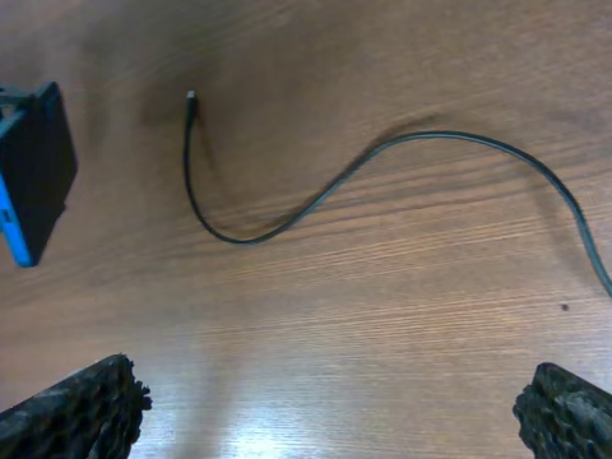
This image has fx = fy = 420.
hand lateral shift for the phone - Left 18 cm.
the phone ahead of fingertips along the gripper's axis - 16 cm.
